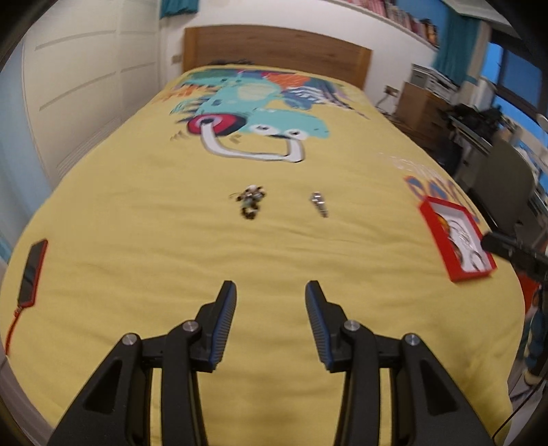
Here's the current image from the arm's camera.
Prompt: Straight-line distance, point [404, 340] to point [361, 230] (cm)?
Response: Somewhere around 29.9 cm.

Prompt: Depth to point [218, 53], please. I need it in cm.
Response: It's about 119.9 cm away.

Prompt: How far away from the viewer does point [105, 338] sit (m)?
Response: It's about 0.177 m away.

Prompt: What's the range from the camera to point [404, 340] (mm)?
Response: Its depth is about 64 mm.

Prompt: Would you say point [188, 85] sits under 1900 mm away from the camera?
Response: Yes.

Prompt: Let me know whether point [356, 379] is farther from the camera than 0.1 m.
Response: No.

